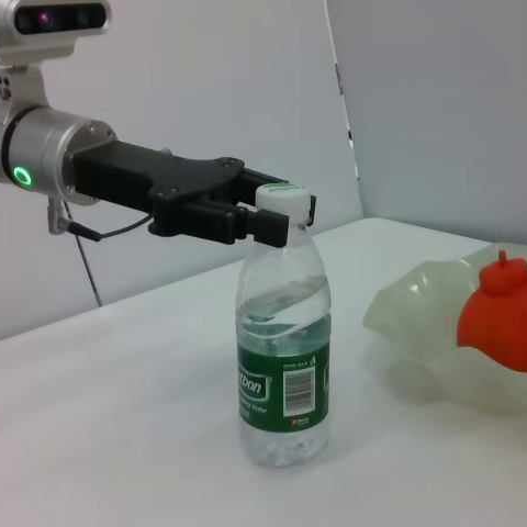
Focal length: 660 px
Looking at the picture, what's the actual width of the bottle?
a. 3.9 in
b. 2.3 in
b. 2.3 in
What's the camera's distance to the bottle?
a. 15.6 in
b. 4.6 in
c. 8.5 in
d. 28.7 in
a. 15.6 in
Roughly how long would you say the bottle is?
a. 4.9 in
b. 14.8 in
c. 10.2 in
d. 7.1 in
d. 7.1 in
